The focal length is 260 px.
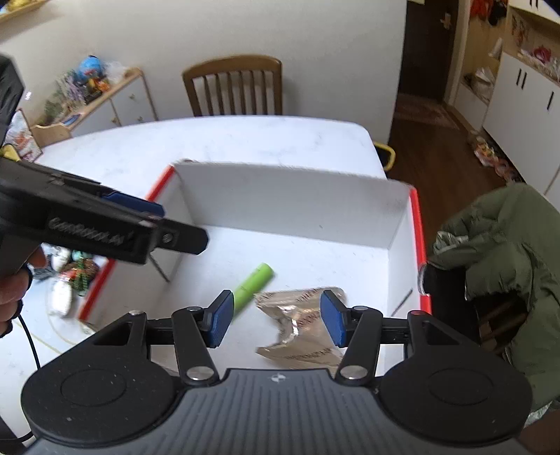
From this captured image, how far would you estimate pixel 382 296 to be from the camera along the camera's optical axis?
27.9 cm

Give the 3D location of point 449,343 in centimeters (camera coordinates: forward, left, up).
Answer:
(6.6, -5.6, -3.6)

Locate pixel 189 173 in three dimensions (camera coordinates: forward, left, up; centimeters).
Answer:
(29.2, 10.4, 7.1)

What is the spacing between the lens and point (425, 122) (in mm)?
1984

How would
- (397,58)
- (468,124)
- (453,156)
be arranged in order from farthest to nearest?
(468,124)
(453,156)
(397,58)

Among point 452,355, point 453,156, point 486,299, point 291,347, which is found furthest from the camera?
point 453,156

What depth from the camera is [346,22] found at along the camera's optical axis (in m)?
0.816

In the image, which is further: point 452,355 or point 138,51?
point 138,51

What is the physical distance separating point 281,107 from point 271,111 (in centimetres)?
7.8

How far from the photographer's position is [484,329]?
0.502 meters

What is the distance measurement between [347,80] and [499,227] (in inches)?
37.19

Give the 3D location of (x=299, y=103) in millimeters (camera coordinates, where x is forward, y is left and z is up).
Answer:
(1165, -107, 635)

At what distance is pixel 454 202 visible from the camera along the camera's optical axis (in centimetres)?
136.6

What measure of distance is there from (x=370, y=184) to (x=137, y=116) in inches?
50.56

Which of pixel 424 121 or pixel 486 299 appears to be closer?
pixel 486 299

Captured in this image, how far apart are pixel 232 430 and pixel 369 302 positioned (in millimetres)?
266

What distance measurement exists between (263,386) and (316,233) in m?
0.282

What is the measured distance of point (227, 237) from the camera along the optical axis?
34.7 cm

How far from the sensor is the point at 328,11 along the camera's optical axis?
78.2 cm

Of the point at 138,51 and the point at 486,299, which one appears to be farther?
the point at 138,51

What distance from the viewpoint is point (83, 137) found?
655mm

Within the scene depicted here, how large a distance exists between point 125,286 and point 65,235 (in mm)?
176

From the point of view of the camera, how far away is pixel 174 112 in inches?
49.14
